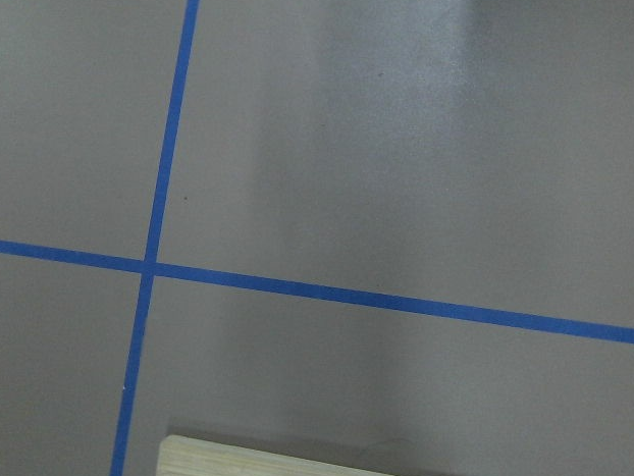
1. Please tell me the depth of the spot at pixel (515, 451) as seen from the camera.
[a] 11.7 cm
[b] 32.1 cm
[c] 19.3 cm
b
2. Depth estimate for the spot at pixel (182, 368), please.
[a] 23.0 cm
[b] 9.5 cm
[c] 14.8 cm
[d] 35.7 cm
d
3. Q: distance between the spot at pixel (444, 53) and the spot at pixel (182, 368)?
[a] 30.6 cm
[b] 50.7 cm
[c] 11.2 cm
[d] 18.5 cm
a
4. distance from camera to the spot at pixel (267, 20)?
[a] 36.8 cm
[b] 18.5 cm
a
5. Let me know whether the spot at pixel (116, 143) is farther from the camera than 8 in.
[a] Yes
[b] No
a
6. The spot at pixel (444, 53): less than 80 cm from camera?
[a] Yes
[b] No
a
